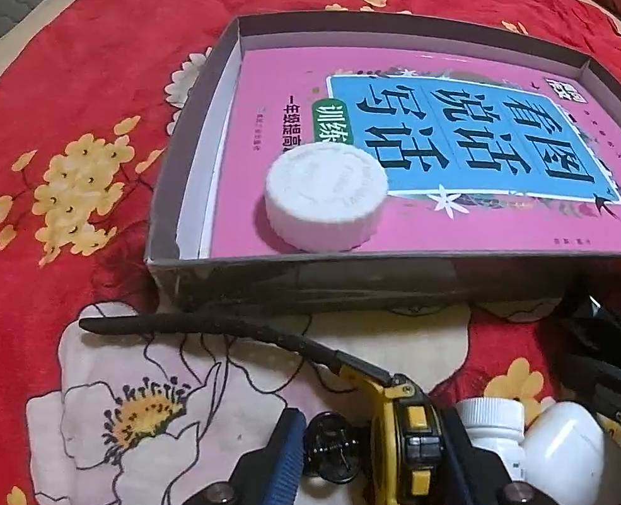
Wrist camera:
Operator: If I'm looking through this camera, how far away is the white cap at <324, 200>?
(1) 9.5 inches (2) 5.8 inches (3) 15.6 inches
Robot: (2)
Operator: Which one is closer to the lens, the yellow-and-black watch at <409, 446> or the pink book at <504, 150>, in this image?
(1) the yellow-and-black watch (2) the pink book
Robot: (1)
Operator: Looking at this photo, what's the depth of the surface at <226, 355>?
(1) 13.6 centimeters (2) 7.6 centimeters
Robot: (1)
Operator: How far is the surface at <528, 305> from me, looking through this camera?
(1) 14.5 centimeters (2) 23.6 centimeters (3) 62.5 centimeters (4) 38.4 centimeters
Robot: (1)
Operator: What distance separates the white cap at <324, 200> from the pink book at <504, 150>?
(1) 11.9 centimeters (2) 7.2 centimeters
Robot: (1)
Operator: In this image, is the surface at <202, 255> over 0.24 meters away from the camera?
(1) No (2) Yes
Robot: (1)
